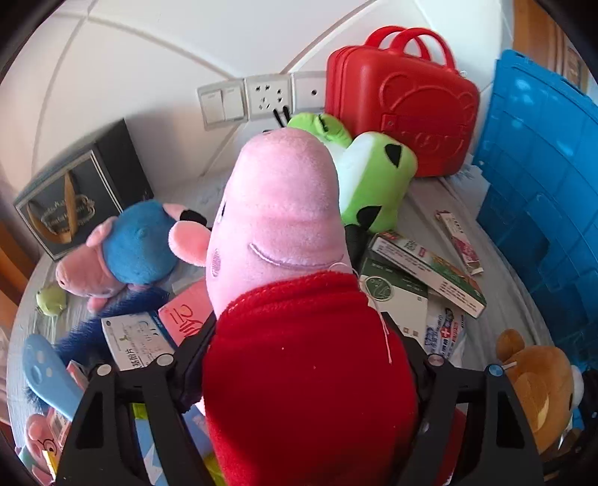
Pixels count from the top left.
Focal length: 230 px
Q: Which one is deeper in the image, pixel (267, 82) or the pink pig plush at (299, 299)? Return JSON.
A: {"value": "pixel (267, 82)"}
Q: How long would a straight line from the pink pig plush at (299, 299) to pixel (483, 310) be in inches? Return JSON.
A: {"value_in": 8.2}
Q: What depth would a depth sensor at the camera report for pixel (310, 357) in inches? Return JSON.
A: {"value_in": 2.6}
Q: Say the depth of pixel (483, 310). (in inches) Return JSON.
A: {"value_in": 6.6}
